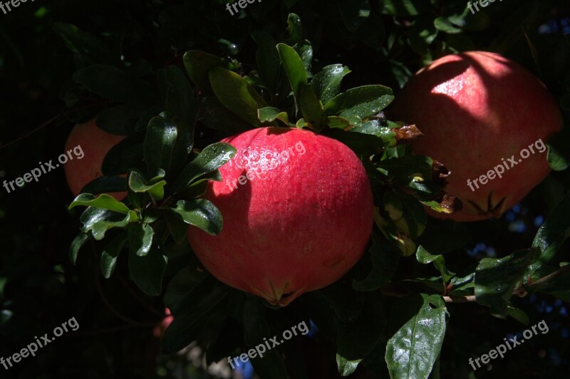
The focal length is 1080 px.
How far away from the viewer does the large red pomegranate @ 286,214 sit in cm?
50.3
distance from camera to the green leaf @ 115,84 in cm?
59.2
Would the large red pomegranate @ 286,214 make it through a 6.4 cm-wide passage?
No.
